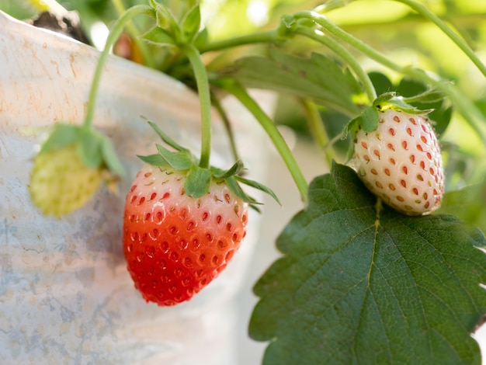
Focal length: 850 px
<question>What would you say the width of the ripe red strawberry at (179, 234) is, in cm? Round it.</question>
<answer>It's about 3 cm across.</answer>
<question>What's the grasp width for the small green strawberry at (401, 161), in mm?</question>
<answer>22 mm, roughly.</answer>
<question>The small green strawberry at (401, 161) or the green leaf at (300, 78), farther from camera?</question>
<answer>The green leaf lies farther out.</answer>
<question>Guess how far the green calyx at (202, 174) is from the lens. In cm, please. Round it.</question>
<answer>About 22 cm from the camera.</answer>
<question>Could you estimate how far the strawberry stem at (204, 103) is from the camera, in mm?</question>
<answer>Roughly 226 mm.</answer>
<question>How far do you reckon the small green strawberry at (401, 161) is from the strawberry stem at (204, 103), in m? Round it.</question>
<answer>The distance is about 0.05 m.</answer>
